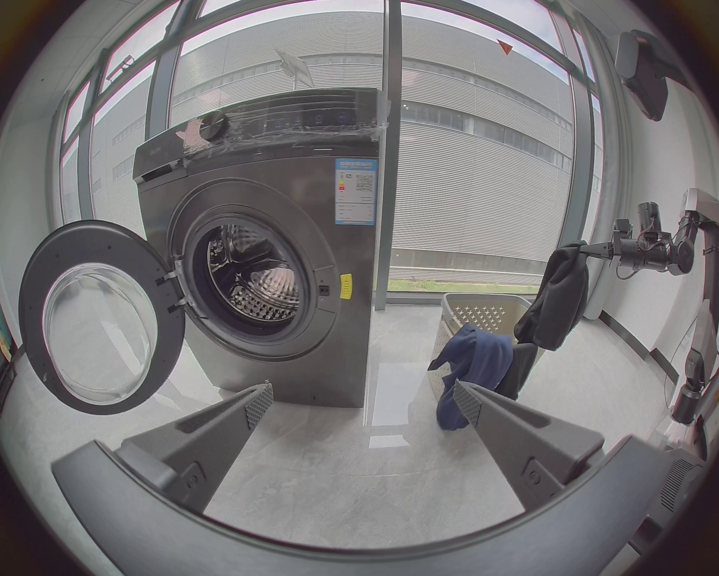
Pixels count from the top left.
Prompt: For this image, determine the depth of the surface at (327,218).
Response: Roughly 325 millimeters

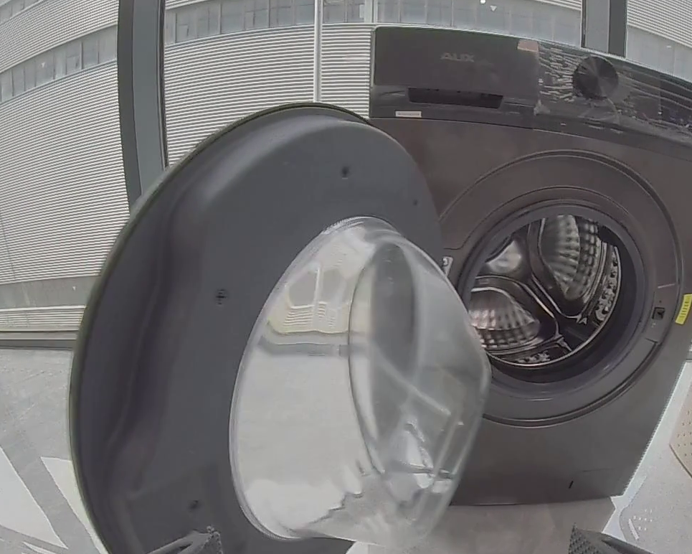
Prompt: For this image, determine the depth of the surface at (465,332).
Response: Roughly 367 millimeters

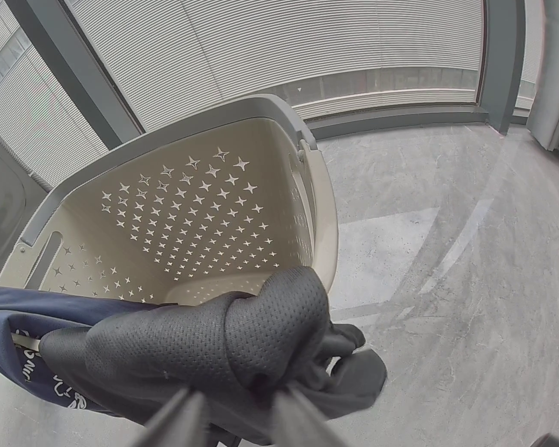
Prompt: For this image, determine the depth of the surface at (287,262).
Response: Roughly 433 millimeters

